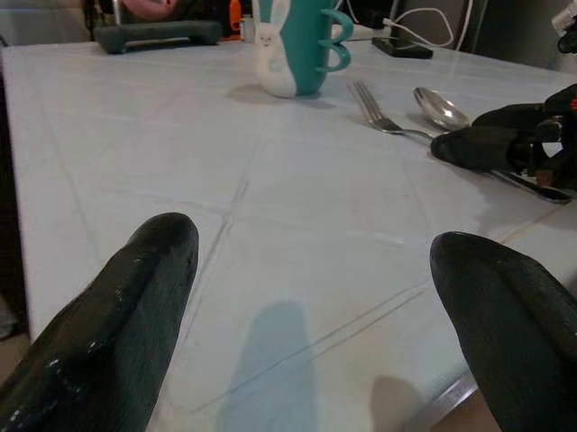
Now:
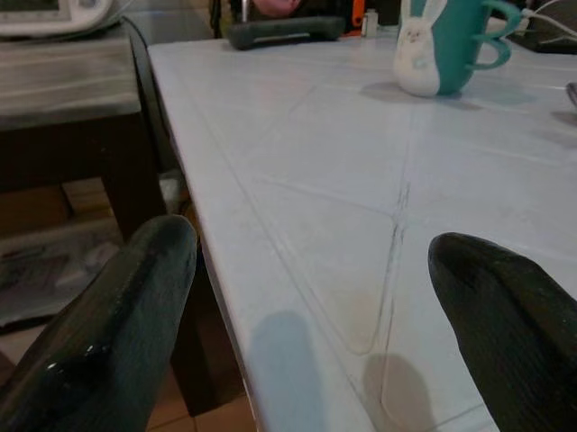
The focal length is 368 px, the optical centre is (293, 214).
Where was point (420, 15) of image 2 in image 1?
[269, 21]
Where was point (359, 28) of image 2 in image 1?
[238, 32]
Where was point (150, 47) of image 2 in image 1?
[3, 49]
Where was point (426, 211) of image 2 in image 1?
[258, 206]
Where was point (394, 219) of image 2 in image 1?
[226, 216]
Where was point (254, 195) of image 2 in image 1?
[87, 205]
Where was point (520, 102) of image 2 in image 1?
[369, 100]
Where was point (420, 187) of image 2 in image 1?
[258, 184]
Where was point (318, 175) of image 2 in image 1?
[161, 180]
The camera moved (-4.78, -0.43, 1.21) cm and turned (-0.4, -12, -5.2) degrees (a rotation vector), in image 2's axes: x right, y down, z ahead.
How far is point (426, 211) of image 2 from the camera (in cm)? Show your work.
In image 1: (258, 206)
Lens distortion: small
With the camera's turn undone = (258, 206) rotated by (0.4, 12, 5.2) degrees = (336, 204)
Shift in x = 336 - 426 = -90 px
Pixels from centre = 336 - 293 = 43 px
Depth = (focal length * move right - pixels from centre * move ahead) / shift = (368 * (-4.78) - 43 * 1.21) / (-90) = (-1759.04 - 52.03) / (-90) = -1811.07 / (-90) = 20.1 cm
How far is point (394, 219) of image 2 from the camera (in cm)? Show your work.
In image 1: (226, 216)
Lens distortion: small
With the camera's turn undone = (226, 216) rotated by (0.4, 12, 5.2) degrees = (304, 211)
Shift in x = 304 - 394 = -90 px
Pixels from centre = 304 - 293 = 11 px
Depth = (focal length * move right - pixels from centre * move ahead) / shift = (368 * (-4.78) - 11 * 1.21) / (-90) = (-1759.04 - 13.31) / (-90) = -1772.35 / (-90) = 19.7 cm
